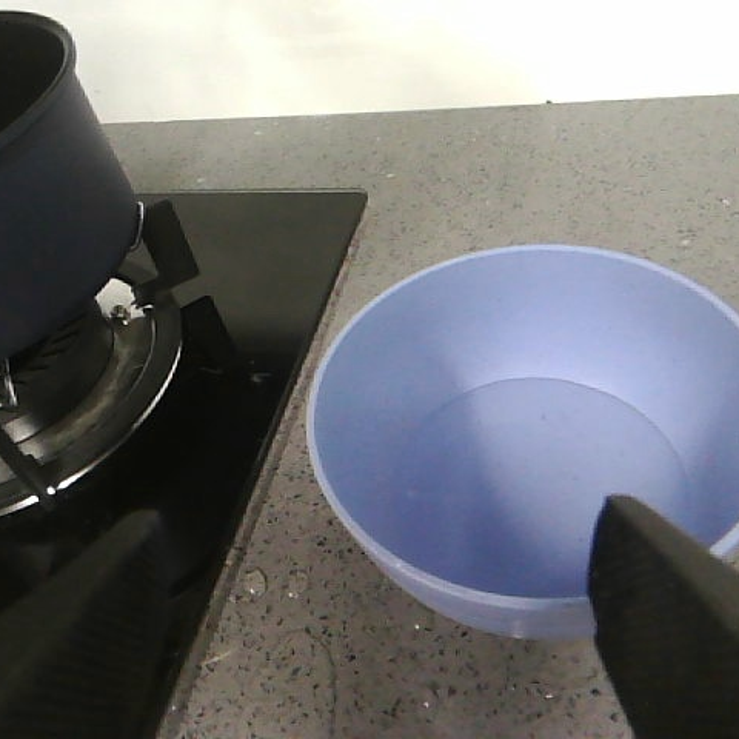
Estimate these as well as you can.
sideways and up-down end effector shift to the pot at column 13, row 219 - 0.130 metres to the left and 0.021 metres up.
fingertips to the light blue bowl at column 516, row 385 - 0.211 metres.
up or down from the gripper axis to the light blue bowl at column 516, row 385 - Down.
